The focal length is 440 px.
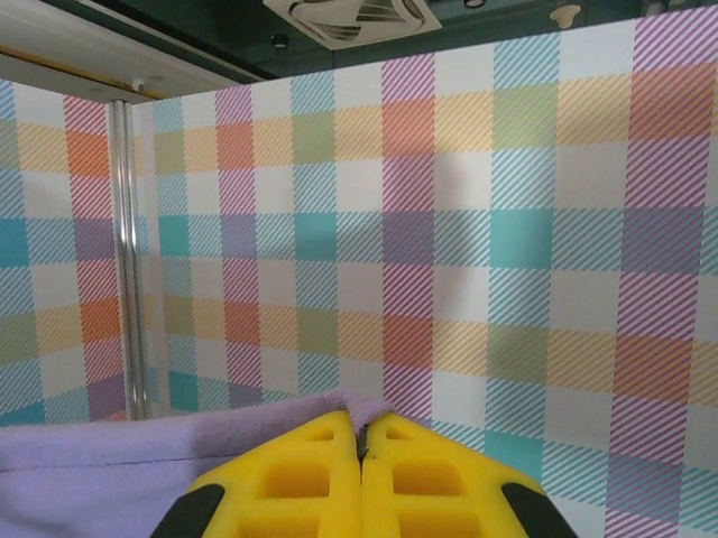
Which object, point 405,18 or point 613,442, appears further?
point 405,18

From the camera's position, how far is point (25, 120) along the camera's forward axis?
0.799m

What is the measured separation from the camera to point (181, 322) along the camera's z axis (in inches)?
37.94

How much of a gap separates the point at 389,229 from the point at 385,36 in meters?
3.078

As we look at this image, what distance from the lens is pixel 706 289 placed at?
56.4cm

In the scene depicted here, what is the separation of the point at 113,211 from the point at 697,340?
1077 mm

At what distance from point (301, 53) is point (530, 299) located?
3680 millimetres

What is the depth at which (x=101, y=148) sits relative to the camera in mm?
931

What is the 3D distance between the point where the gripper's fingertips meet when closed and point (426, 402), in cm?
68.9

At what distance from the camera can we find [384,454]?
0.072m

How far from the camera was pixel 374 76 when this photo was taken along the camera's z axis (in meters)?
0.717

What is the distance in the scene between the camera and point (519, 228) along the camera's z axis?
2.133 feet

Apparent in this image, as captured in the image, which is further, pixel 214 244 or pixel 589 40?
pixel 214 244

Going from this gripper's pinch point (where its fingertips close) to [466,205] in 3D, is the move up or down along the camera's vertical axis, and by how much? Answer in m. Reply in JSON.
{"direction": "up", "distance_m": 0.135}

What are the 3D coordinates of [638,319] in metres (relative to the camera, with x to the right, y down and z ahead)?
(0.391, 0.068, 0.599)

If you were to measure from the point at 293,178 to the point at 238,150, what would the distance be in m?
0.137

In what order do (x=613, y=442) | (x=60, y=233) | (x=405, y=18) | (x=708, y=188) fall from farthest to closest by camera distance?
(x=405, y=18) → (x=60, y=233) → (x=613, y=442) → (x=708, y=188)

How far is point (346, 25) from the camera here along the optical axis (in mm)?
3092

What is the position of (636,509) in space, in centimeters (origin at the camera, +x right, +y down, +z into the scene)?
(40.6, 34.3, 62.6)

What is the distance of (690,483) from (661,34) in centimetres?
59.5

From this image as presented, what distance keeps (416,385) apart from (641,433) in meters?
0.328

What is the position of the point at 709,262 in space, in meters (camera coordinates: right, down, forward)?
(0.456, -0.010, 0.560)

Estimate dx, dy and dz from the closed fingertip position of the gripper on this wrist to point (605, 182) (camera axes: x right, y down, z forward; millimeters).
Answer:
(342, -156, 504)

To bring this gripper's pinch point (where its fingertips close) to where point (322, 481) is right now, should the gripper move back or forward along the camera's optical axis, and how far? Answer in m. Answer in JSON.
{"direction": "back", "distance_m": 0.020}

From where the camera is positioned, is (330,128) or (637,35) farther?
(330,128)

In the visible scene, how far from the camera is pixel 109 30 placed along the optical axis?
89.47 inches

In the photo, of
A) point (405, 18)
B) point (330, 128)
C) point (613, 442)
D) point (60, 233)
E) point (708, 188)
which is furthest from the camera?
point (405, 18)
